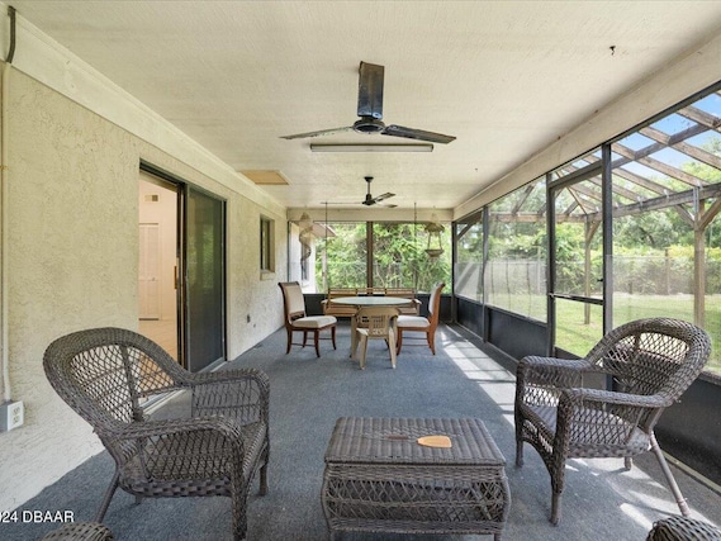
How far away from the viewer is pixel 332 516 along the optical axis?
57.2 inches

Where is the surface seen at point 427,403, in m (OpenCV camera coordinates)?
(0.56, 1.11, 3.15)

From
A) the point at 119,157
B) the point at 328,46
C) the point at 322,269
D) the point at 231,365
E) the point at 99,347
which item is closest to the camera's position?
the point at 99,347

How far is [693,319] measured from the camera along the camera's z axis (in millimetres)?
2163

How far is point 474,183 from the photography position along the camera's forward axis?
5.41m

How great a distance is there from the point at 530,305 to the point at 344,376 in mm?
2204

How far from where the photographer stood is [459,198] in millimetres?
6626

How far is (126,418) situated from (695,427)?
2971 mm

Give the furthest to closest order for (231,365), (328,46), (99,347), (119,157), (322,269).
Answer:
(322,269) → (231,365) → (119,157) → (328,46) → (99,347)

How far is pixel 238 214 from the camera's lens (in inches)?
202

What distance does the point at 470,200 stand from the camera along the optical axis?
6594 millimetres

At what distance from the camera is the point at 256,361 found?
4.71 metres

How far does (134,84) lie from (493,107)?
2.48m

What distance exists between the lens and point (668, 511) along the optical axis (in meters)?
1.71

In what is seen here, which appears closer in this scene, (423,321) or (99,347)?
(99,347)

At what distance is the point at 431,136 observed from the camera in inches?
99.1

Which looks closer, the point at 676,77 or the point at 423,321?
the point at 676,77

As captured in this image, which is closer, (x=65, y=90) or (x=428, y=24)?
(x=428, y=24)

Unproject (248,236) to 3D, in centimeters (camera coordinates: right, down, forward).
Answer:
(-158, -49, 550)

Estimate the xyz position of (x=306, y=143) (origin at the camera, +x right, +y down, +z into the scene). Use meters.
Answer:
(-0.52, -1.23, 3.71)

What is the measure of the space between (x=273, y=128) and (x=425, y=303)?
5190 millimetres

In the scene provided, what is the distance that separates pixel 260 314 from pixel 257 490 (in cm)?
422

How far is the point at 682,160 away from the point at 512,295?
8.77 feet
